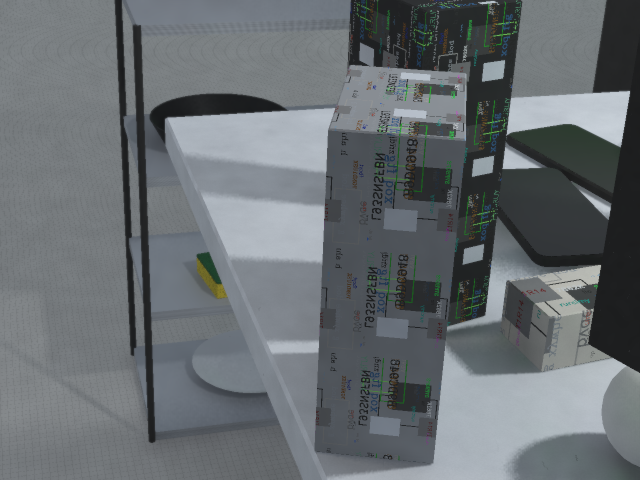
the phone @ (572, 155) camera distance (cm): 92
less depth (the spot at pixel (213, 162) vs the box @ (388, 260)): box @ (388, 260)
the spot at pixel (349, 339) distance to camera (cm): 53
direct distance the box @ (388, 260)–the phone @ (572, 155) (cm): 46
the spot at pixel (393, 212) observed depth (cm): 50
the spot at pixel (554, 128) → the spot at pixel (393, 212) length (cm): 52
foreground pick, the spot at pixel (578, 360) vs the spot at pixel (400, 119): spot at pixel (400, 119)
